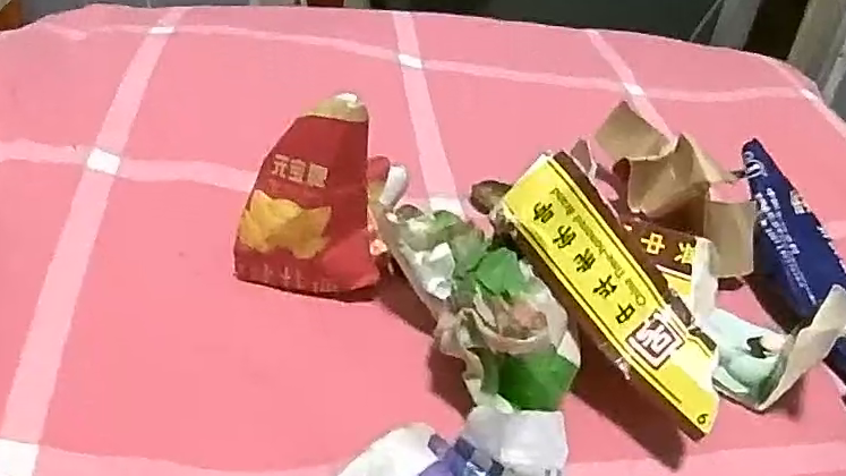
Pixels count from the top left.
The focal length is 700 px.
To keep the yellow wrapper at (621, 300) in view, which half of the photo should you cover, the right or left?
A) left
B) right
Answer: A
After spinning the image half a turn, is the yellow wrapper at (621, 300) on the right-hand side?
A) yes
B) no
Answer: B
